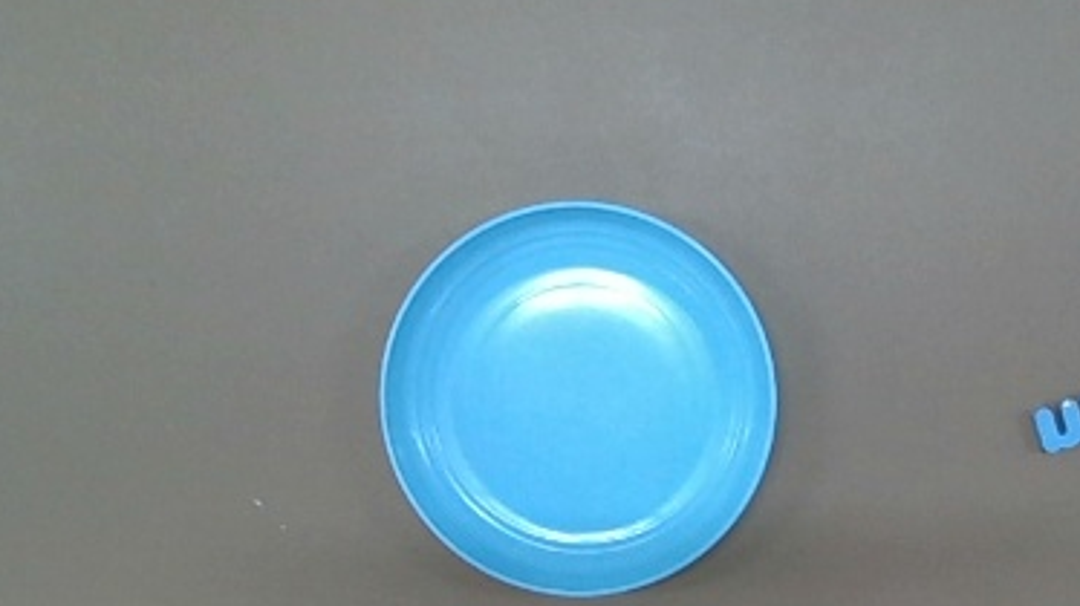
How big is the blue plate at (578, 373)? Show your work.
True size ≈ 19.6 cm
Opposite edges: (382, 399), (775, 399)
Size in pixels = 775 - 382 = 393 px
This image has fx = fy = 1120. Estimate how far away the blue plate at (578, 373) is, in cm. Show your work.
Distance = focal length × true size / size in pixels = 1120 × 19.6 / 393 = 55.9 cm
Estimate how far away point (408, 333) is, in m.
0.557
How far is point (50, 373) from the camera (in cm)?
58.2
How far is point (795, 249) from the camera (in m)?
0.572
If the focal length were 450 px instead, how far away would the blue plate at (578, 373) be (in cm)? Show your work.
Distance = focal length × true size / size in pixels = 450 × 19.6 / 393 = 22.4 cm
